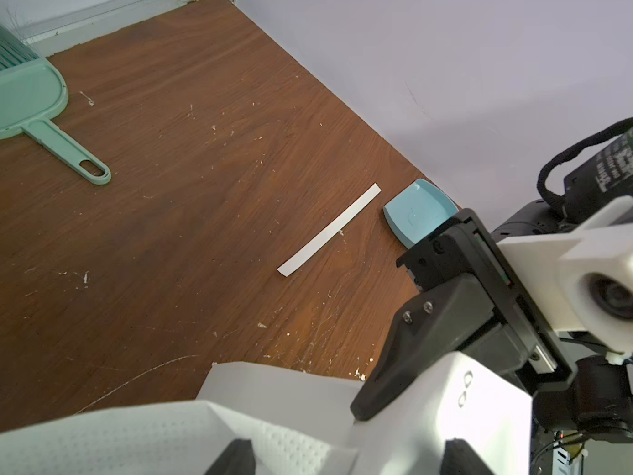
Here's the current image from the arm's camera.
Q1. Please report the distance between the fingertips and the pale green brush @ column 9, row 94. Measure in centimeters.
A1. 43.4cm

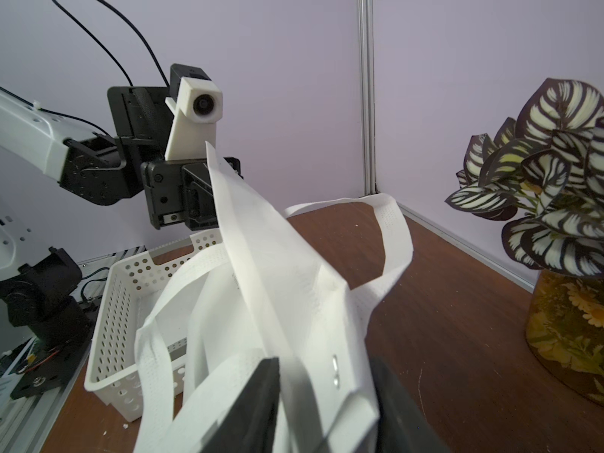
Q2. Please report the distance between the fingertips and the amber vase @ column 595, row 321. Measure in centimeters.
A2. 32.5cm

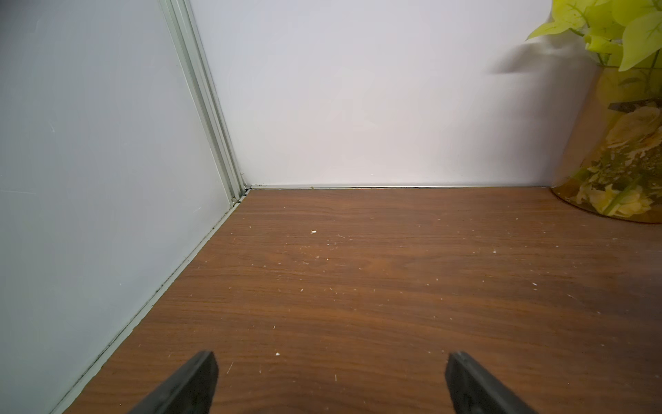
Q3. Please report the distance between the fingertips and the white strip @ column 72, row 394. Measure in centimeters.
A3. 28.0cm

